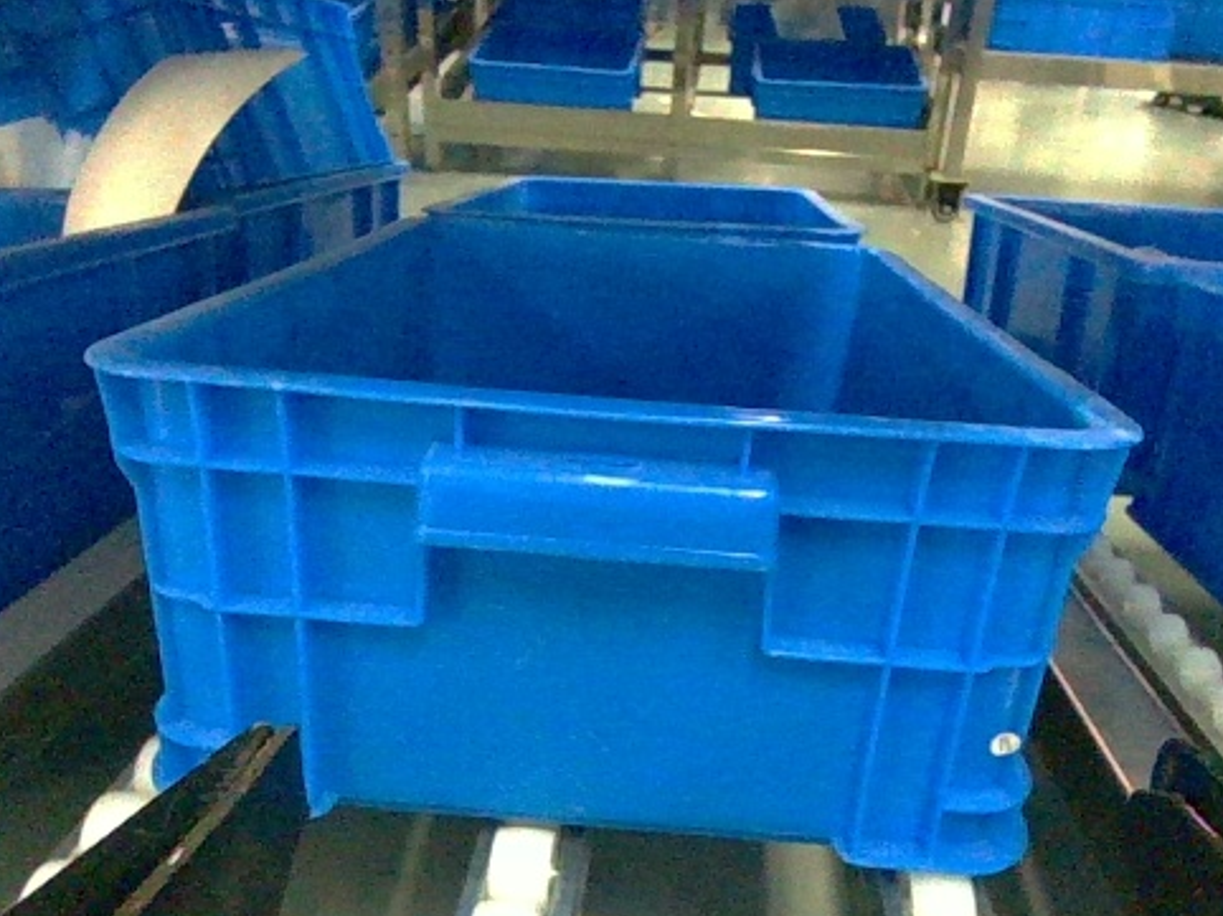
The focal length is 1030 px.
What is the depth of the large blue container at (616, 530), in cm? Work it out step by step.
Real size ≈ 29.6 cm
Opposite edges: (133, 484), (1070, 575)
Size in pixels = √((1070 - 133)² + (575 - 484)²) = 941 px
Distance from the camera = focal length · real size / size in pixels = 1030 · 29.6 / 941 = 32.4 cm
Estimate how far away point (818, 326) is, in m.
0.704
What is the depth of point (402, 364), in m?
0.662
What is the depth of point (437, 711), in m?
0.348
